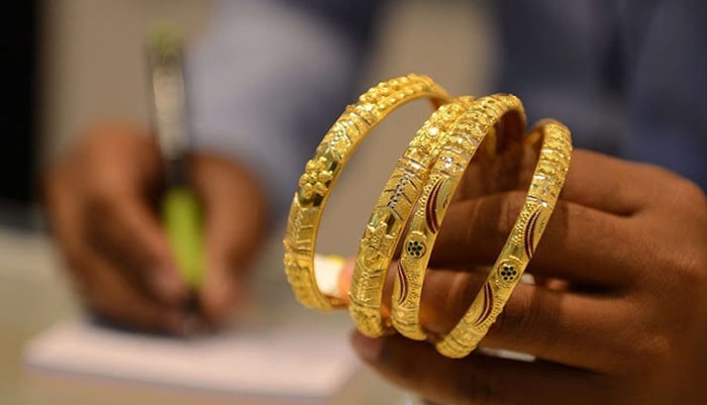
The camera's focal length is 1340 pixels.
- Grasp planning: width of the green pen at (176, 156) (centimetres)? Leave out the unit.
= 1.1
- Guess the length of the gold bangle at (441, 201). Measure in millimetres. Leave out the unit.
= 73
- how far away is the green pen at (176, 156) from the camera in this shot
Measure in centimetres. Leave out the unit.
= 64.5
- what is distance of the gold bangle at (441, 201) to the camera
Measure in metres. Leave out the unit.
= 0.384
